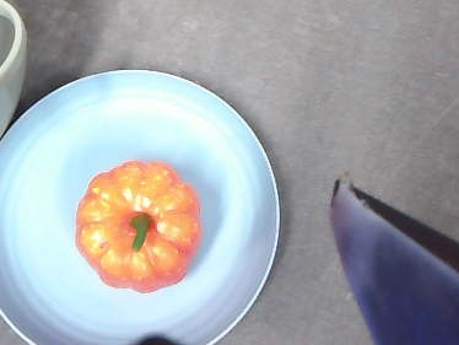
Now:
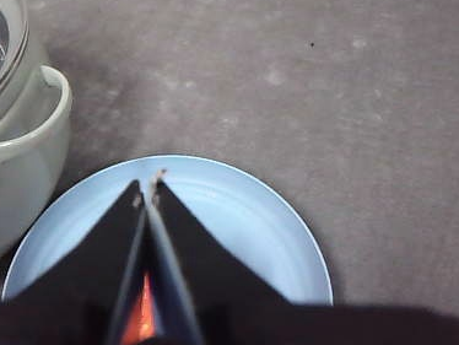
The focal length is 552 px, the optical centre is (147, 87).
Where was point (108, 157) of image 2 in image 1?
[68, 66]
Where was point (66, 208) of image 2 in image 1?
[29, 125]
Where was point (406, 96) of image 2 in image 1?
out of view
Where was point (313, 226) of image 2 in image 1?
[266, 135]
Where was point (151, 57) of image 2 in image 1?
out of view
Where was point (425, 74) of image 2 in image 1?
out of view
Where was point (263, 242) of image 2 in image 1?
[219, 153]
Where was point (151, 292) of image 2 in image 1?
on the gripper
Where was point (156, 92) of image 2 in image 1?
out of view
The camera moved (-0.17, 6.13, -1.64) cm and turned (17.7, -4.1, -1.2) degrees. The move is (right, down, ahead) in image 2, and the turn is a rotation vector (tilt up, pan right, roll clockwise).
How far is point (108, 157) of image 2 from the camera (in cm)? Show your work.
Same point in image 1: (68, 66)
Lens distortion: small
Without the rotation = (68, 66) rotated by (-17.7, 4.1, 1.2) degrees = (105, 239)
Disparity in y = 239 - 157 = 82 px
Pixels from centre = 239 - 87 = 152 px
Depth = (focal length * move down - pixels from centre * move ahead) / disparity = (552 * 6.13 - 152 * (-1.64)) / 82 = (3383.76 - (-249.28)) / 82 = 3633.04 / 82 = 44.3 cm
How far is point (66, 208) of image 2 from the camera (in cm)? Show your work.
Same point in image 1: (29, 125)
Lens distortion: small
Without the rotation = (29, 125) rotated by (-17.7, 4.1, 1.2) degrees = (60, 302)
Disparity in y = 302 - 208 = 94 px
Pixels from centre = 302 - 87 = 215 px
Depth = (focal length * move down - pixels from centre * move ahead) / disparity = (552 * 6.13 - 215 * (-1.64)) / 94 = (3383.76 - (-352.6)) / 94 = 3736.36 / 94 = 39.7 cm
